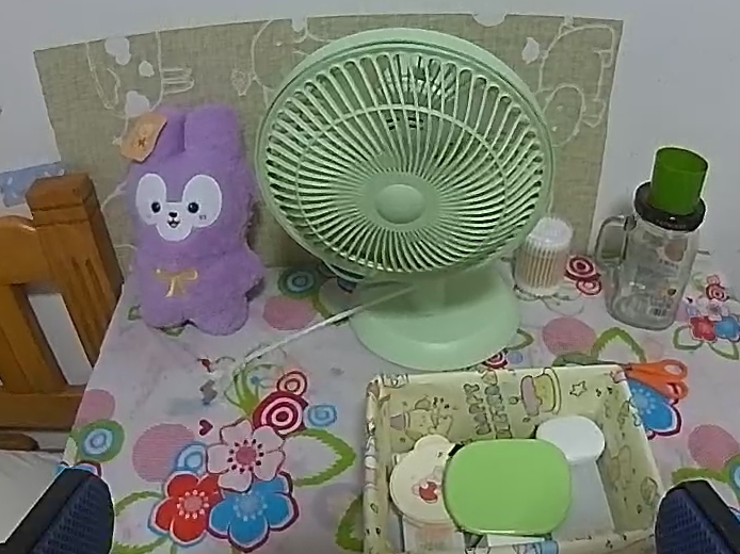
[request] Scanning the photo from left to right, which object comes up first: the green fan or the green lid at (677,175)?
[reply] the green fan
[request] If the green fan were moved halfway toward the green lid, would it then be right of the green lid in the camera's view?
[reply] no
